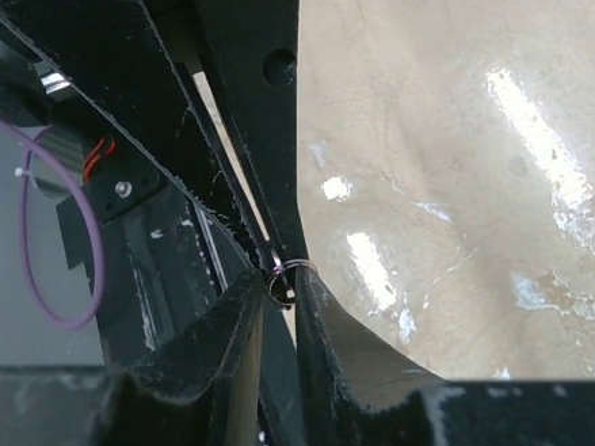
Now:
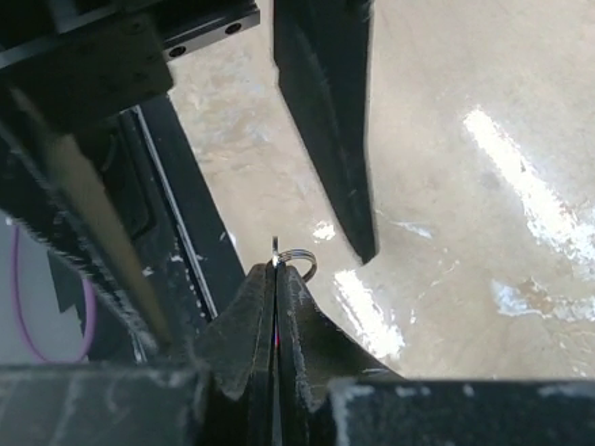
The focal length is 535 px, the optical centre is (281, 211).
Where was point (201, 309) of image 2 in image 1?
[210, 277]
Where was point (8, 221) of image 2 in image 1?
[18, 172]
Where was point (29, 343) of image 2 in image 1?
[37, 297]
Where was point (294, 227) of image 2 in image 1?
[311, 198]
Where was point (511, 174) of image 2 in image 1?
[541, 160]
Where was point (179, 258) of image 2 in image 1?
[190, 222]
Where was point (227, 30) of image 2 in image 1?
moved
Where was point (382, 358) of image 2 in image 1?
[392, 341]
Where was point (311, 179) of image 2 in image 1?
[329, 150]
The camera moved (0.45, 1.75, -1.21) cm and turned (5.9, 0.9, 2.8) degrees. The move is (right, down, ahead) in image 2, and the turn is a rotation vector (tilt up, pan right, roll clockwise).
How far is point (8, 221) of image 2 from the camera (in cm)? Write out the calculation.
Match in image 1: (18, 172)
Lens distortion: small
Without the rotation = (18, 172) rotated by (-5.9, -0.9, -2.8) degrees = (7, 240)
Disparity in y = 240 - 221 = 19 px
Pixels from centre = 240 - 211 = 29 px
Depth = (focal length × move down - pixels from centre × move ahead) / disparity = (535 × 1.75 - 29 × (-1.21)) / 19 = (936.25 - (-35.09)) / 19 = 971.34 / 19 = 51.1 cm
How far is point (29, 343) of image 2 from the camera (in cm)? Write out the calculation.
Match in image 1: (37, 297)
Lens distortion: small
Without the rotation = (37, 297) rotated by (-5.9, -0.9, -2.8) degrees = (27, 368)
Disparity in y = 368 - 343 = 25 px
Pixels from centre = 368 - 211 = 157 px
Depth = (focal length × move down - pixels from centre × move ahead) / disparity = (535 × 1.75 - 157 × (-1.21)) / 25 = (936.25 - (-189.97)) / 25 = 1126.22 / 25 = 45.0 cm
